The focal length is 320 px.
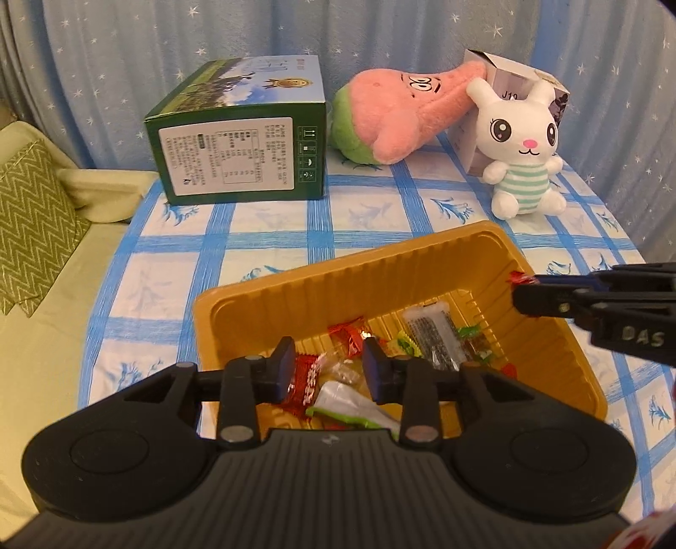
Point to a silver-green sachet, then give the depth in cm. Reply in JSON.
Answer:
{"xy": [350, 400], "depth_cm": 22.0}

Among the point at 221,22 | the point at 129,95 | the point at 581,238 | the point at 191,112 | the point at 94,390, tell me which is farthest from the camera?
the point at 129,95

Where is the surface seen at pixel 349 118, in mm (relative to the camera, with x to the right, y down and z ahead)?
(25, -198, 384)

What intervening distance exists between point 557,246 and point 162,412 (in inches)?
18.07

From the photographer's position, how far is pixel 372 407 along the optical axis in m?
0.21

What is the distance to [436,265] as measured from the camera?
0.863 ft

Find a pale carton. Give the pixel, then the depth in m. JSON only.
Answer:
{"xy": [499, 71], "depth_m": 0.312}

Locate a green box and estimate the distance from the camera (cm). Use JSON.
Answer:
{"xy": [240, 148], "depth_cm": 31.7}

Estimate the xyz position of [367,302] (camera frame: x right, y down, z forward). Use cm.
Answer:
(3.1, 2.9, 26.2)

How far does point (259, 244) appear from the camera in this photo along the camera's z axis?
331mm

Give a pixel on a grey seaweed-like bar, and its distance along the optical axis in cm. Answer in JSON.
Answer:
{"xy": [430, 338], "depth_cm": 24.4}

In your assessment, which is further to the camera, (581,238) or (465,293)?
(581,238)

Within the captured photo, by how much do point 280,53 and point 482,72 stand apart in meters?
0.44

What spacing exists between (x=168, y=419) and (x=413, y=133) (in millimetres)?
383

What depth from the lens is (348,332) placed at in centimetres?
25.3

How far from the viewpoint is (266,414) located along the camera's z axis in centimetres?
21.7

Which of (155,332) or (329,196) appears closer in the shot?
(155,332)

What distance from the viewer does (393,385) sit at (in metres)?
0.09

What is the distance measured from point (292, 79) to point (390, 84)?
132 mm

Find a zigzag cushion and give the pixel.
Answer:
(30,228)

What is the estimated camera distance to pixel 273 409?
223 millimetres

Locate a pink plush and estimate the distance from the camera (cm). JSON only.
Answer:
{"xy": [397, 113], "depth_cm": 35.7}

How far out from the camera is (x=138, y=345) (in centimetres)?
24.7
